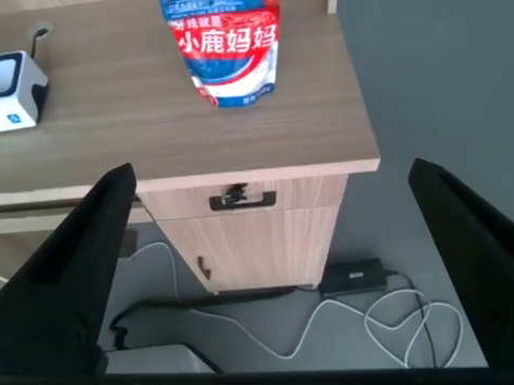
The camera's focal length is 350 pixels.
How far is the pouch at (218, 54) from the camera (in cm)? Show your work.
Real size ≈ 13.5 cm
Opposite edges: (181, 54), (277, 54)
Size in pixels = 277 − 181 = 96 px
Depth = focal length × real size / size in pixels = 350 × 13.5 / 96 = 49.2 cm
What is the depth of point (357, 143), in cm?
48.3
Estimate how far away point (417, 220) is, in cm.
118.3
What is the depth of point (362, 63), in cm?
159.1
